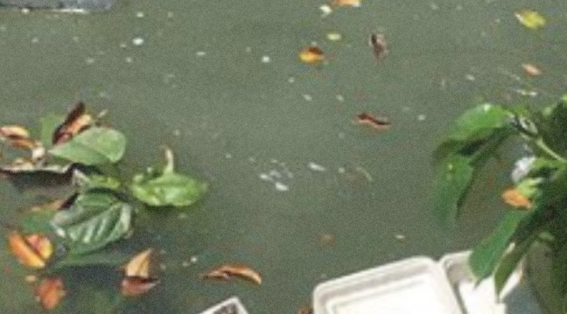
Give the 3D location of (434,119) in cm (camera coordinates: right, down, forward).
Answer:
(40, -10, 359)

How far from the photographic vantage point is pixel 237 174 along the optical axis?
11.5 ft

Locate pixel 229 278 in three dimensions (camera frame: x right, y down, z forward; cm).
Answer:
(-13, 30, 331)

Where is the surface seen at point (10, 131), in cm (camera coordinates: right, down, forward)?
(-71, -7, 357)

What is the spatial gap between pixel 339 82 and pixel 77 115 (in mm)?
703

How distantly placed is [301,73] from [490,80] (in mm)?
516

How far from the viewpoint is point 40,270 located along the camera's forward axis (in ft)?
10.9

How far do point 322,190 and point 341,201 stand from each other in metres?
0.06

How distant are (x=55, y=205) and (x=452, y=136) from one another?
40.7 inches

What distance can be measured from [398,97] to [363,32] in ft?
0.81

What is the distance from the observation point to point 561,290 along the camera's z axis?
2993 millimetres

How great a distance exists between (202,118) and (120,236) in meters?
0.46

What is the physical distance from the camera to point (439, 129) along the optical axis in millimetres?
3568

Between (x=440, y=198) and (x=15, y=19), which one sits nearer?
(x=440, y=198)

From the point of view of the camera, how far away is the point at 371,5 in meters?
3.84

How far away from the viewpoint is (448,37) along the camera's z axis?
3.76 m

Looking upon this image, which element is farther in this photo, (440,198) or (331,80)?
(331,80)

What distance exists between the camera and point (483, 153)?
10.0 feet

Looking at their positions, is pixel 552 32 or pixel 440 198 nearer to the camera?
pixel 440 198

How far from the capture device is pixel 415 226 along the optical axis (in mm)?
3402

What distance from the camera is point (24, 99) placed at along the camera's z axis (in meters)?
3.65
